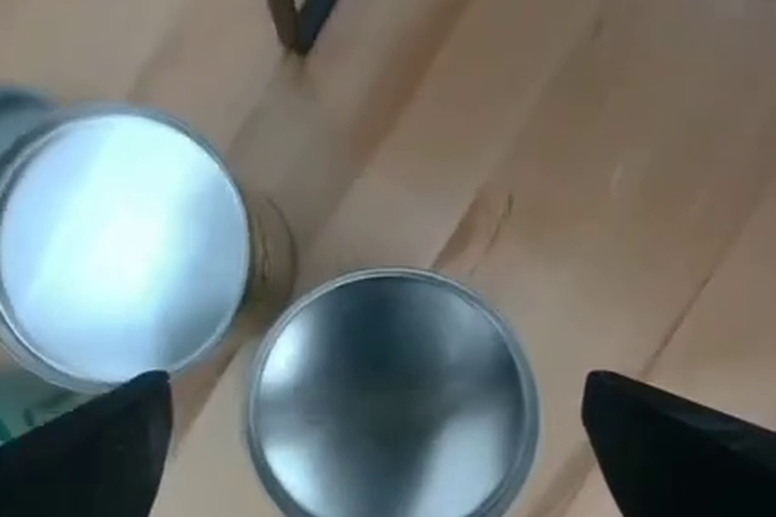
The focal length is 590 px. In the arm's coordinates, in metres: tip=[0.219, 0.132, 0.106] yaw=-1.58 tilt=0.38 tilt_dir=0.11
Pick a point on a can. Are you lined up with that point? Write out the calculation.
Can: pixel (130, 257)
Going straight down, the gripper lands at: (381, 364)
Gap right in the image ≈ -0.060 m
Gap up in the image ≈ 0.027 m
Image right, in the arm's axes = (cos(yaw), sin(yaw)) = (cos(-1.58), sin(-1.58)) = (-0.009, -1.000)
Image up, in the arm's axes = (-sin(yaw), cos(yaw)) = (1.000, -0.009)
Move = gap right × image right + gap up × image up = -0.060 × (-0.009, -1.000) + 0.027 × (1.000, -0.009) = (0.028, 0.060) m
Goal = tip + move = (0.219, 0.132) + (0.028, 0.060) = (0.247, 0.192) m
Distance to move = √(0.028² + 0.060²) = 0.066 m
Lined up (within 0.02 m)? 0.066 ≥ 0.02, so no
